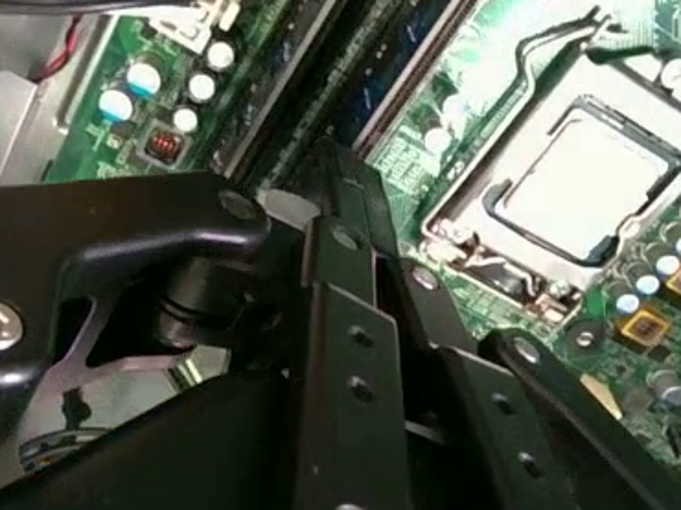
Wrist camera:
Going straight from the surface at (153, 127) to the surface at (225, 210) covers 2.6 inches.
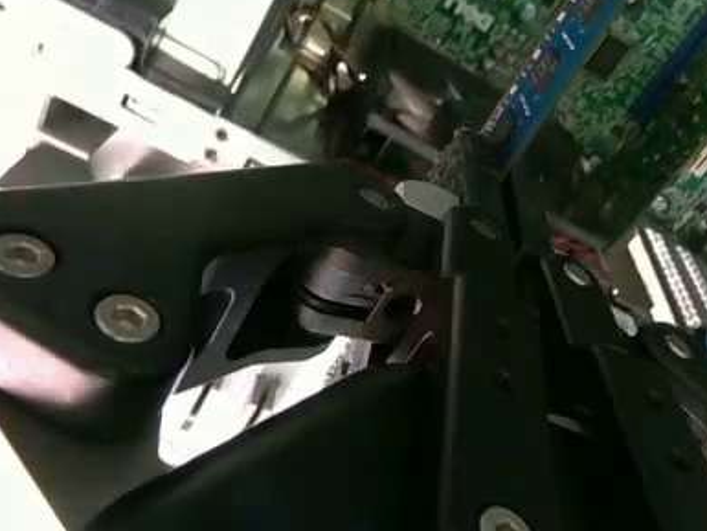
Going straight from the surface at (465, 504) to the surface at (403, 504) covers 0.3 inches.
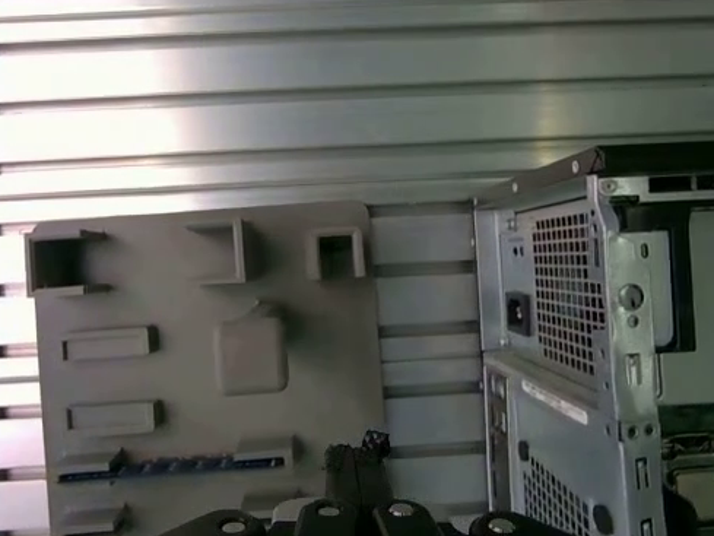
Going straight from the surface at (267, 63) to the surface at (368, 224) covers 4.9 inches.
